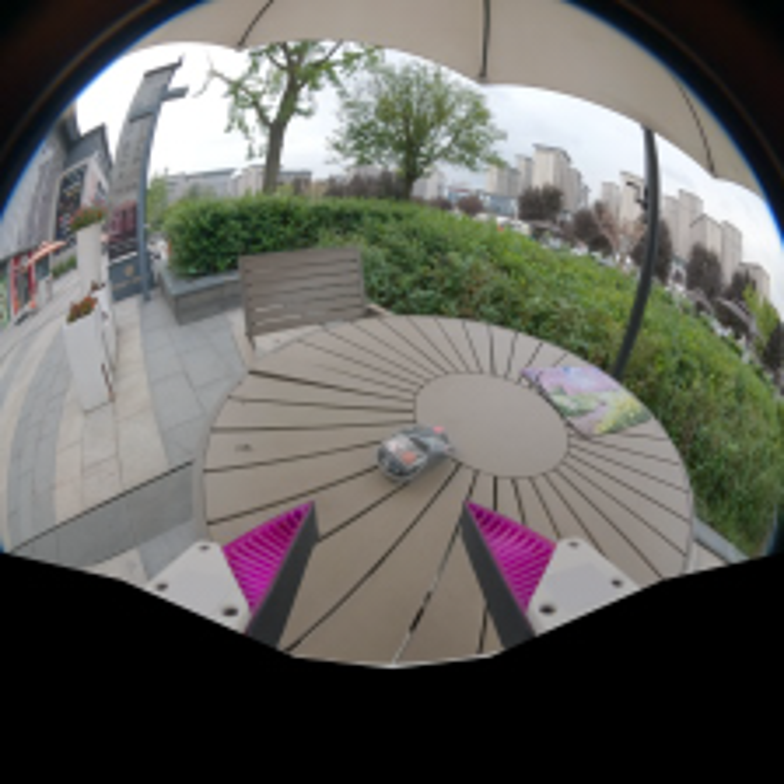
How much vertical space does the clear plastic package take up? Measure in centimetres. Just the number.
2.4
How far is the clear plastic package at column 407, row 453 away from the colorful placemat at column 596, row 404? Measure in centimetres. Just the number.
41.5
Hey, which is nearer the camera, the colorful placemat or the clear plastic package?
clear plastic package
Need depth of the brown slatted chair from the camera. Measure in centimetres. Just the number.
109.0
